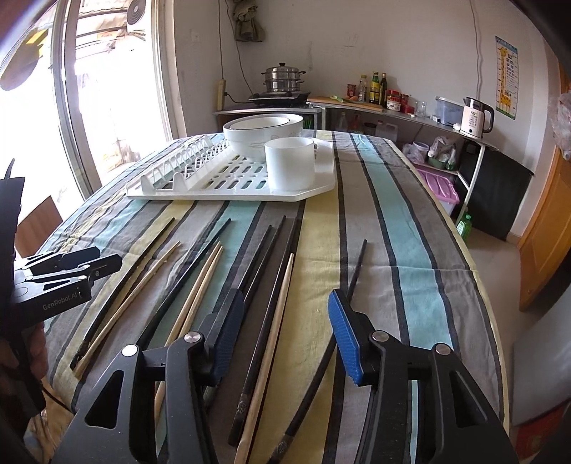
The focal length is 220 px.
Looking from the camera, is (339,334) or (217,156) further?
(217,156)

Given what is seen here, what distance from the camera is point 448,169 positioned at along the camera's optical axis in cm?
119.3

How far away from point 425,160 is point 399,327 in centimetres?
156.8

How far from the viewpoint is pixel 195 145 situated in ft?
1.519

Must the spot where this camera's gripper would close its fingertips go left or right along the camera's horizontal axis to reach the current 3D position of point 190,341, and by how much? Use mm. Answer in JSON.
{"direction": "left", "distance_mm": 36}

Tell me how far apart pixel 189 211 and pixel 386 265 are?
0.857ft

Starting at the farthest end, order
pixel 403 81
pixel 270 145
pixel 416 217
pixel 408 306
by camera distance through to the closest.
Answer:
pixel 403 81 > pixel 270 145 > pixel 416 217 > pixel 408 306

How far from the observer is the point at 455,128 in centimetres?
88.9

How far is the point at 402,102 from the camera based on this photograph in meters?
1.144

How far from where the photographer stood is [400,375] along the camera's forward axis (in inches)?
2.10

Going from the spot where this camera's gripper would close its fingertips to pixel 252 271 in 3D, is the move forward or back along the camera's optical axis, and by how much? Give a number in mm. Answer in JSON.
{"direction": "forward", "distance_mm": 75}

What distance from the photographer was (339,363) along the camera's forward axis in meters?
0.135

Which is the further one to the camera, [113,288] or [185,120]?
[185,120]

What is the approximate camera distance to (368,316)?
162mm

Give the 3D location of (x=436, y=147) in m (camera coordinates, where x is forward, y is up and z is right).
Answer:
(1.126, 0.626, 1.034)

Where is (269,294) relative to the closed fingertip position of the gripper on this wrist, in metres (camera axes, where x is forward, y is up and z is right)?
(0.054, -0.010, -0.013)

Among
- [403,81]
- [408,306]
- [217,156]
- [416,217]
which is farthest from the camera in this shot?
[403,81]

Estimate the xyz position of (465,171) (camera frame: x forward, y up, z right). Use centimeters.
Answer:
(109.8, 48.0, 128.1)

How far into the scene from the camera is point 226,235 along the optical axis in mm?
245

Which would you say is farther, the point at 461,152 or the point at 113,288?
the point at 461,152

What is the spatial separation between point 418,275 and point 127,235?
36.4cm

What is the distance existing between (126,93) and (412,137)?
320.2 cm

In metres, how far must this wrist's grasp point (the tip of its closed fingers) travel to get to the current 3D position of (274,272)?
0.075

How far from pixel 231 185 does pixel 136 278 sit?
0.200 m

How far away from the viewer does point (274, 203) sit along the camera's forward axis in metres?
0.292

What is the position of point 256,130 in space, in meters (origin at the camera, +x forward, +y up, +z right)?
(0.327, 0.179, -0.046)

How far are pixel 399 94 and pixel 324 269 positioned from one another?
159.5 centimetres
